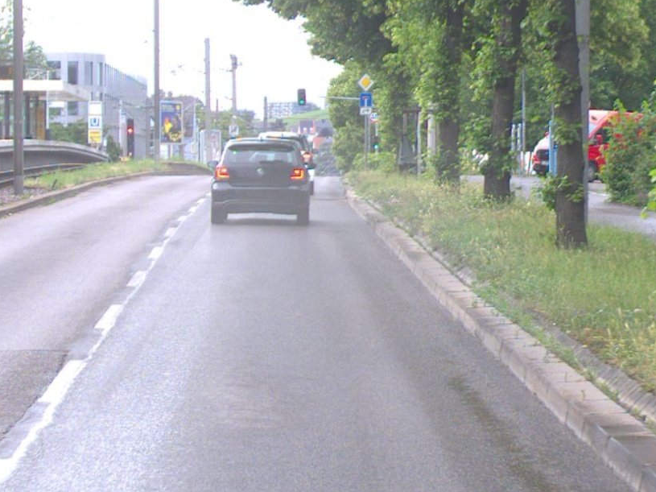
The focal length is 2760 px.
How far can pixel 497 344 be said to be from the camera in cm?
2203

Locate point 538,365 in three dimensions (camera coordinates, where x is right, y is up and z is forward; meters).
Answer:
(1.53, -0.86, 20.01)

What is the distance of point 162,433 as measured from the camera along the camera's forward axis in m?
15.5

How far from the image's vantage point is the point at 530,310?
23.3 metres

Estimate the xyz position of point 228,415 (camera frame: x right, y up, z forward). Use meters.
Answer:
(-0.60, -1.01, 16.75)

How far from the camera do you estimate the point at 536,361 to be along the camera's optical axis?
65.8 ft

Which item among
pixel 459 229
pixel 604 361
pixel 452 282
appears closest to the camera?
pixel 604 361

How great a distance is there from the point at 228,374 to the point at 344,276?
11644 millimetres

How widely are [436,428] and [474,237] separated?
17.3m

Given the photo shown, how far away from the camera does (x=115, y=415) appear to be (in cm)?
1647

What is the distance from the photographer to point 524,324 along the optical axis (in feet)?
73.0

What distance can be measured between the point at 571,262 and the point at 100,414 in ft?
36.5

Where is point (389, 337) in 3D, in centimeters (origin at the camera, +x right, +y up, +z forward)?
(50, -75, 2267)

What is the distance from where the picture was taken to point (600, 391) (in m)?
17.0

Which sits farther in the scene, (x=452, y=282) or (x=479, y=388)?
(x=452, y=282)

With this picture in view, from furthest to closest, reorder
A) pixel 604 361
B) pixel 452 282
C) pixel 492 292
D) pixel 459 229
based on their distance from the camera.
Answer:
1. pixel 459 229
2. pixel 452 282
3. pixel 492 292
4. pixel 604 361

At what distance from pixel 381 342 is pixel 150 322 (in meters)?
2.32

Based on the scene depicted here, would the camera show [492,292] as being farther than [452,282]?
No

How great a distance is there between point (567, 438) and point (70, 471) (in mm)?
3344

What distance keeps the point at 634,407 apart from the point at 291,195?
2928 cm

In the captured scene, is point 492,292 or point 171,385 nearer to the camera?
point 171,385

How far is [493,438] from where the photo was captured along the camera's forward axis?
1583 cm

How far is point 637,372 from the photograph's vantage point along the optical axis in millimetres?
17319
